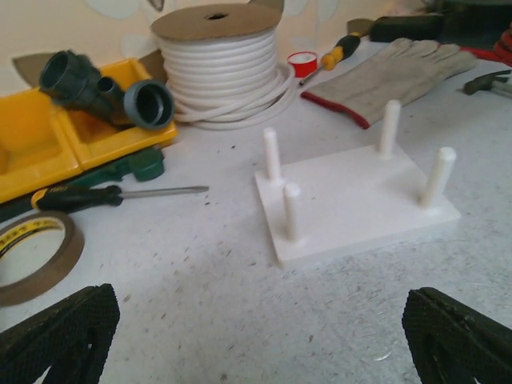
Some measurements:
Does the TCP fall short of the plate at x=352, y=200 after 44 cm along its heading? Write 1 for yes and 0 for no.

0

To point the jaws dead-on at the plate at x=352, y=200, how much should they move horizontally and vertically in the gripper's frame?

8.3 cm right, 5.8 cm down

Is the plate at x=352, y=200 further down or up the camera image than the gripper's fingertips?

up

